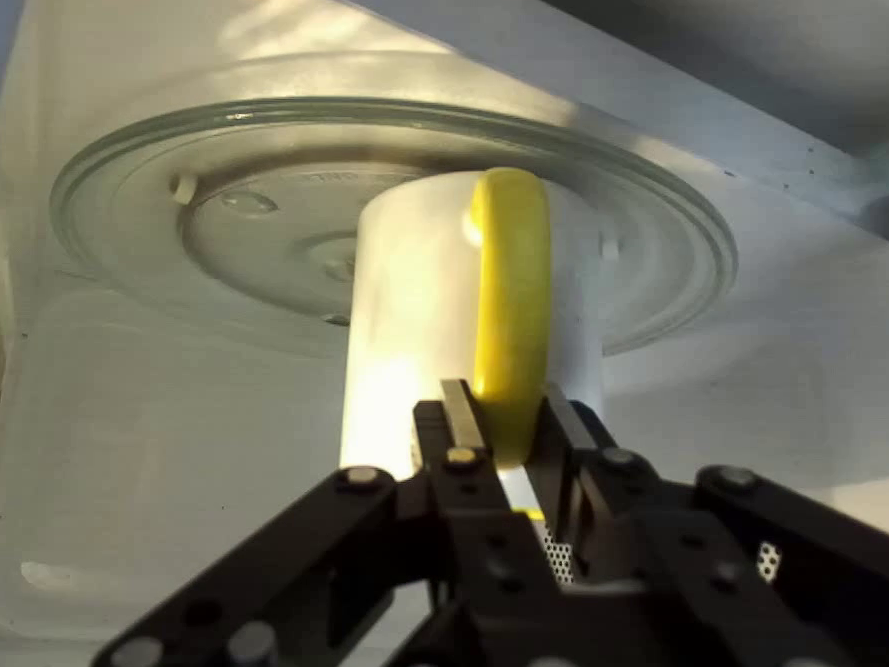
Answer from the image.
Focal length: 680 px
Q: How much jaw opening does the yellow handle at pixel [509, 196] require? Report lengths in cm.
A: approximately 1.6 cm
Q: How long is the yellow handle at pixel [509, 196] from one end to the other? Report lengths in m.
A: approximately 0.072 m
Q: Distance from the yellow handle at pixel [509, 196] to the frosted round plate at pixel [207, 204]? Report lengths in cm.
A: approximately 13.1 cm
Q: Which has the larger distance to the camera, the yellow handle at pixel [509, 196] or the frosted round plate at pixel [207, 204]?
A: the frosted round plate
